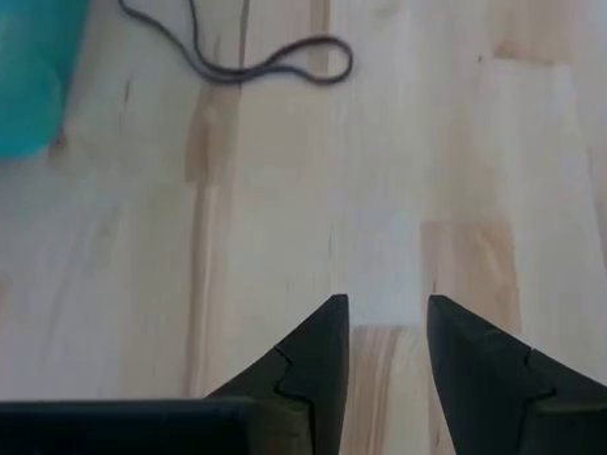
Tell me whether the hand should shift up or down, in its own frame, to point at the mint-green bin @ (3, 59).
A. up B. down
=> A
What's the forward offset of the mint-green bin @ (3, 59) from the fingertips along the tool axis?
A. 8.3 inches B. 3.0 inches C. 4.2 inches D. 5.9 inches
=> B
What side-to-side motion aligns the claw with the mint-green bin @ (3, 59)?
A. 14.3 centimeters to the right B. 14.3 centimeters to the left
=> B
